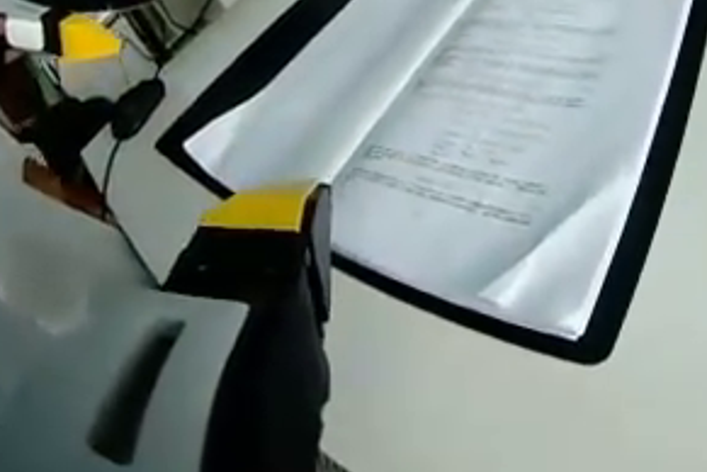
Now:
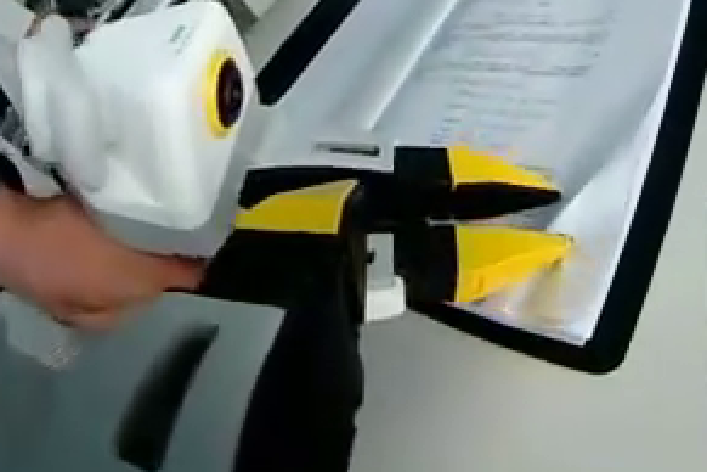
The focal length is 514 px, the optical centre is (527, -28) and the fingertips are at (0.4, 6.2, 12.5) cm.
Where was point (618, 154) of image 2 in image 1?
[608, 182]
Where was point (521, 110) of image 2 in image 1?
[518, 132]
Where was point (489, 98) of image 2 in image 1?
[487, 118]
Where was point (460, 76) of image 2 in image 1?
[458, 94]
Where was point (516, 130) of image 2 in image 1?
[513, 149]
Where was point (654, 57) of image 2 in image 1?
[642, 101]
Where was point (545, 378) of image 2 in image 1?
[536, 366]
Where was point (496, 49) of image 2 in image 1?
[494, 74]
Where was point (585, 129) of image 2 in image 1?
[579, 157]
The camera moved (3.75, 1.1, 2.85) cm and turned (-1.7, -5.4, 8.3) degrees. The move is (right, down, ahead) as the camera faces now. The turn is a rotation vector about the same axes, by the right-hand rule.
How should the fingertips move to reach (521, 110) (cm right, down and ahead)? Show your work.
In image 1: (518, 132)
Lens distortion: small
Without the rotation = (518, 132) rotated by (1.7, 5.4, -8.3) degrees = (588, 112)
Shift in x = 588 - 521 = 67 px
Pixels from centre = 588 - 527 = 61 px
Depth = (focal length * move right - pixels from centre * move ahead) / shift = (514 * 3.75 - 61 * 2.85) / 67 = (1927.5 - 173.85) / 67 = 1753.65 / 67 = 26.2 cm
Right of the camera = (x - centre x) * depth / focal length = (521 - 527) * 26.2 / 514 = -0.3 cm
Down from the camera = (y - centre y) * depth / focal length = (110 - (-28)) * 26.2 / 514 = 7.0 cm
From the fingertips = (right, down, depth) - fingertips = (-0.3, 7.0, 26.2) - (0.4, 6.2, 12.5) = (-0.7, 0.8, 13.7) cm
Between the fingers? no
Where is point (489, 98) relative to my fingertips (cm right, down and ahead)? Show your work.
In image 1: (487, 118)
Lens distortion: small
Without the rotation = (487, 118) rotated by (1.7, 5.4, -8.3) degrees = (556, 102)
Shift in x = 556 - 489 = 67 px
Pixels from centre = 556 - 527 = 29 px
Depth = (focal length * move right - pixels from centre * move ahead) / shift = (514 * 3.75 - 29 * 2.85) / 67 = (1927.5 - 82.65) / 67 = 1844.85 / 67 = 27.5 cm
Right of the camera = (x - centre x) * depth / focal length = (489 - 527) * 27.5 / 514 = -2.0 cm
Down from the camera = (y - centre y) * depth / focal length = (98 - (-28)) * 27.5 / 514 = 6.7 cm
From the fingertips = (right, down, depth) - fingertips = (-2.0, 6.7, 27.5) - (0.4, 6.2, 12.5) = (-2.4, 0.5, 15.0) cm
Between the fingers? no
